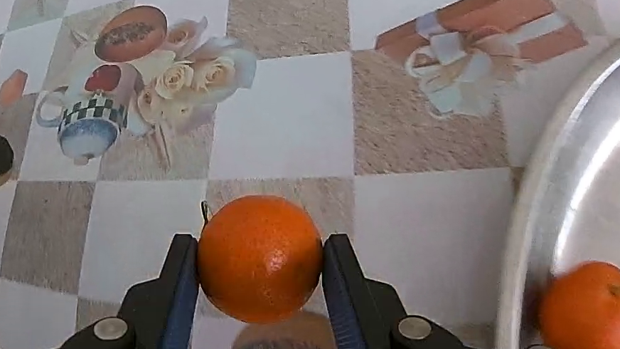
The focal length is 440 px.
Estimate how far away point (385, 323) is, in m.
0.082
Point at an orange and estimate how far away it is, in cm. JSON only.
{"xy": [259, 251], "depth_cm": 10.9}
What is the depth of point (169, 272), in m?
0.102
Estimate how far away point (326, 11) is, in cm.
21.6
